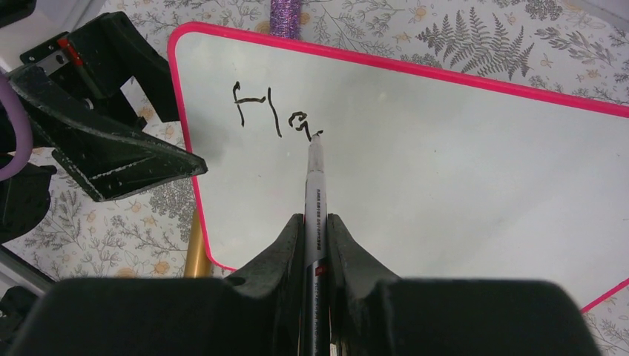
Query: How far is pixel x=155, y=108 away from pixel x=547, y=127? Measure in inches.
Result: I get 13.0 inches.
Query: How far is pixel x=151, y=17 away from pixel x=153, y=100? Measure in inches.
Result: I get 9.9 inches.
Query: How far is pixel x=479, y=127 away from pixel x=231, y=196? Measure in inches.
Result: I get 8.9 inches.
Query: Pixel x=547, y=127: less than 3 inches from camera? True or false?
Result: False
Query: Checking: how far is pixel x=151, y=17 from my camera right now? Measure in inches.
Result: I'd say 18.6 inches.
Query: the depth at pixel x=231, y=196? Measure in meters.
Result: Estimated at 0.319 meters.
